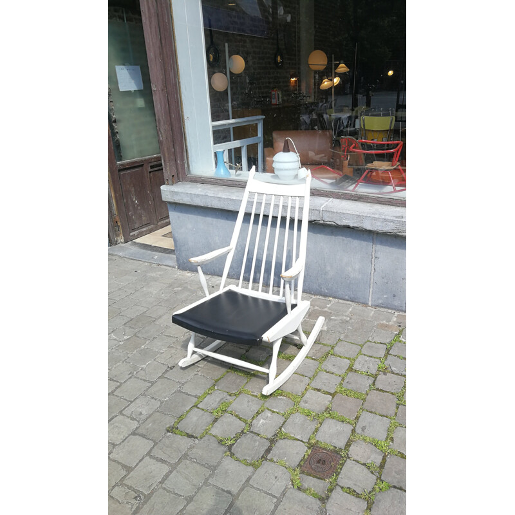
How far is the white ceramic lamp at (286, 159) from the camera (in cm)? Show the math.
Endpoints: (286, 137), (294, 180)
Actual size ≈ 39.8 cm
Size in pixels = √((294 - 286)² + (180 - 137)²) = 44 px
Focal length ≈ 410 px
Depth = focal length · actual size / size in pixels = 410 · 39.8 / 44 = 370.9 cm
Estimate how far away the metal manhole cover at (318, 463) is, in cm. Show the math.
Endpoints: (307, 457), (336, 469)
Actual size ≈ 15.2 cm
Size in pixels = √((336 - 307)² + (469 - 457)²) = 31 px
Depth = focal length · actual size / size in pixels = 410 · 15.2 / 31 = 201.0 cm
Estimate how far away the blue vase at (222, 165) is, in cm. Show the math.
Endpoints: (222, 149), (222, 177)
Actual size ≈ 28.6 cm
Size in pixels = 177 - 149 = 28 px
Depth = focal length · actual size / size in pixels = 410 · 28.6 / 28 = 418.8 cm
